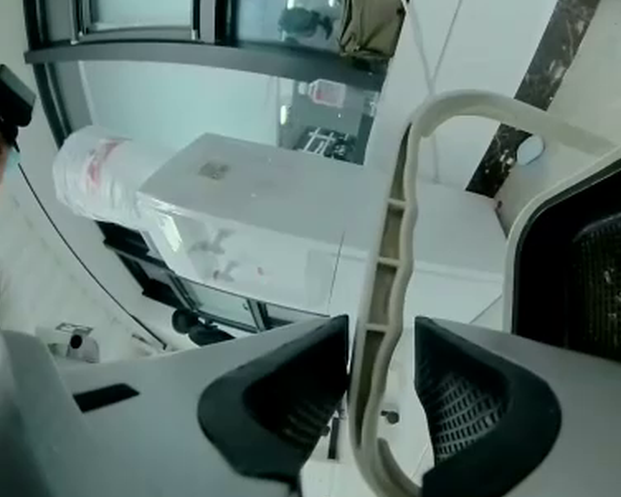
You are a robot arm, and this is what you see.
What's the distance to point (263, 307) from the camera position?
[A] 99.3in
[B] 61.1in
A
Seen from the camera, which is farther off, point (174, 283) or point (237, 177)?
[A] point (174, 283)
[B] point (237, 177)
A
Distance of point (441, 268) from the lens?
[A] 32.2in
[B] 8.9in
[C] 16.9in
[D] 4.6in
C
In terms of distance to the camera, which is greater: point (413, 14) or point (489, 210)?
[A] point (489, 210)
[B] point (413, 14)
A
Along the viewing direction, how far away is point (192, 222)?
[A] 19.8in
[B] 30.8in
A
